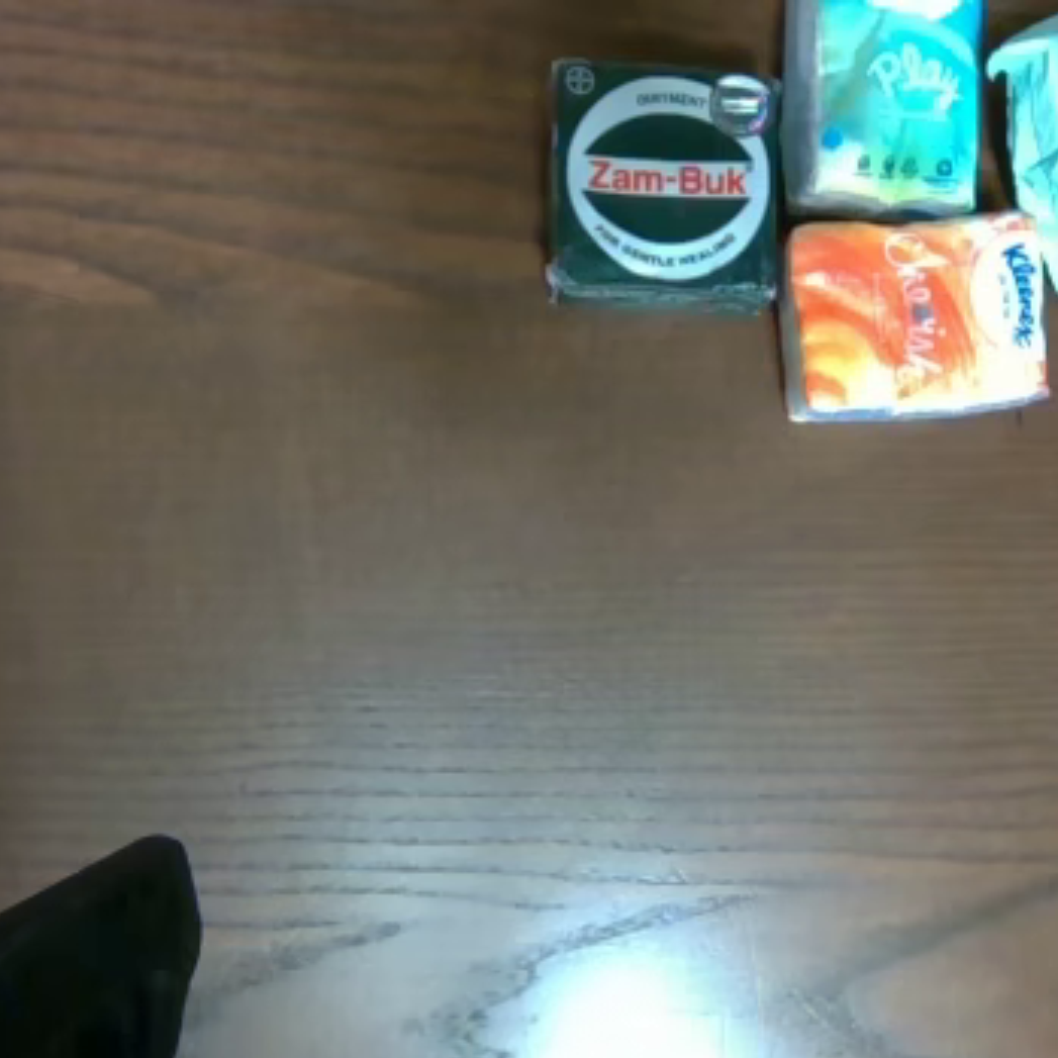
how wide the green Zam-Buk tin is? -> 62 mm
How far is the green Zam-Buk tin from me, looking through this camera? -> 269 mm
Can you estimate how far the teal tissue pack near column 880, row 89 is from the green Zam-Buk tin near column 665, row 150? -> 61 mm
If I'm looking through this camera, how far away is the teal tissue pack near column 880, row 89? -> 268 mm
